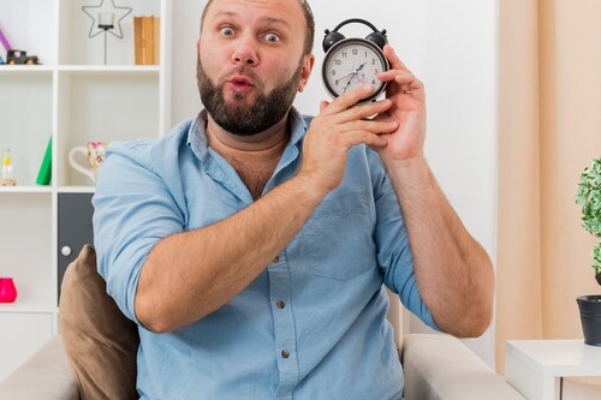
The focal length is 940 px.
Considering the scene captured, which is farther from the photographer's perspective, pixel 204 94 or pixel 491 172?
pixel 491 172

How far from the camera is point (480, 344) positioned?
10.6ft

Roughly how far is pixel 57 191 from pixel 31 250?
42 cm

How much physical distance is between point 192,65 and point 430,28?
34.4 inches

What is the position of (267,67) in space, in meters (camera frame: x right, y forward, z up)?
(-0.06, 1.79, 0.25)

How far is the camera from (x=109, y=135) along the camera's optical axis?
347 centimetres

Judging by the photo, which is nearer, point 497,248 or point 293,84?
point 293,84

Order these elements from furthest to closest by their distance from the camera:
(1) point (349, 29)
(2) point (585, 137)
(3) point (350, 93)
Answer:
(1) point (349, 29) → (2) point (585, 137) → (3) point (350, 93)

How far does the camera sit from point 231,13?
180 cm

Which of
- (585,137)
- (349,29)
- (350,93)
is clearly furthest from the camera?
(349,29)

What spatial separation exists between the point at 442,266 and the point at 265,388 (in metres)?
0.39

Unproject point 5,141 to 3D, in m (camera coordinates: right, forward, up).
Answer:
(-1.10, 3.49, 0.22)

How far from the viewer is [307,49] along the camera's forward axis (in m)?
1.93

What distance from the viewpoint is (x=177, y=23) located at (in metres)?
3.46

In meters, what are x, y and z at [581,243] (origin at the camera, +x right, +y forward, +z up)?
(0.86, 2.91, -0.13)

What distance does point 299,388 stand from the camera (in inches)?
66.2

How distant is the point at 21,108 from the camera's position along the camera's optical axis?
11.5 ft

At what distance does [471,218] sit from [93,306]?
1804 millimetres

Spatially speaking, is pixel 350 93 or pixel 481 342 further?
pixel 481 342

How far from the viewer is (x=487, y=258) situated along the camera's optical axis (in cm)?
176

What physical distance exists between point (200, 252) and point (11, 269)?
2200mm

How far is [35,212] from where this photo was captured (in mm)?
3520

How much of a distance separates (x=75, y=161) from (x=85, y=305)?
1.68 meters
